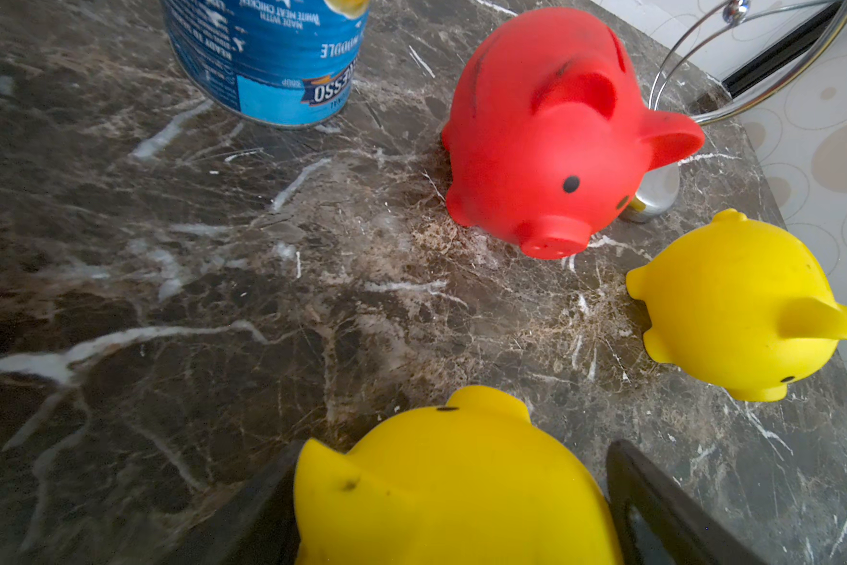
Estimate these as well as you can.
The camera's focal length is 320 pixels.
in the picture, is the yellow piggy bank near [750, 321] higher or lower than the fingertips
Higher.
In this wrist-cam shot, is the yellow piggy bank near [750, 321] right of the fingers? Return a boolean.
True
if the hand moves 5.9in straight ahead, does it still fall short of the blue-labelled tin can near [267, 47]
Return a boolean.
False
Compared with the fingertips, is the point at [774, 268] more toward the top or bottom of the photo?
Top.
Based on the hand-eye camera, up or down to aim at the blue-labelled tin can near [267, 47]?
Up.
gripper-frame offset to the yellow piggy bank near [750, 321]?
Right by 7.1in, down by 0.9in, forward by 4.0in.
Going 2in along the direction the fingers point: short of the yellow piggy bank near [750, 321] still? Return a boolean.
True
